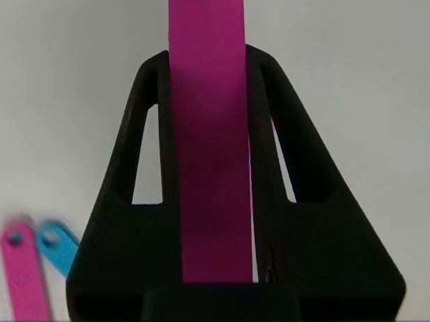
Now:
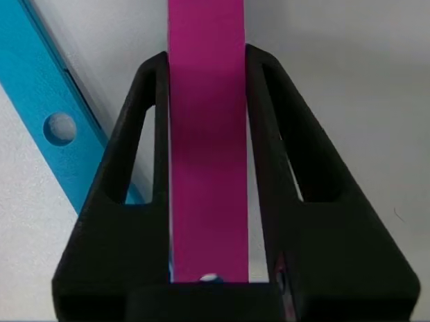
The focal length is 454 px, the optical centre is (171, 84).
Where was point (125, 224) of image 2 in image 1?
on the gripper
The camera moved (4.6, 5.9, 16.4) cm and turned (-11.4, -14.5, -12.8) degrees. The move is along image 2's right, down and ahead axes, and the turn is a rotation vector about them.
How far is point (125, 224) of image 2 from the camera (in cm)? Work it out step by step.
Same point in image 1: it moves with the camera, so can't triangulate
Estimated depth ≈ 8.0 cm
